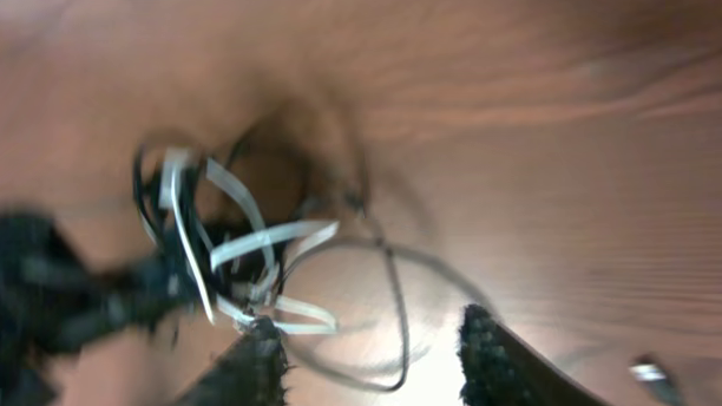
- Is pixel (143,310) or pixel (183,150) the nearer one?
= pixel (143,310)
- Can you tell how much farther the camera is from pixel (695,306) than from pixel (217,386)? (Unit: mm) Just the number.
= 218
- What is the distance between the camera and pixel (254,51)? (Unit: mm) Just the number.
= 452
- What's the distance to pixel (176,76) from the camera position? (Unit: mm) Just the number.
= 504
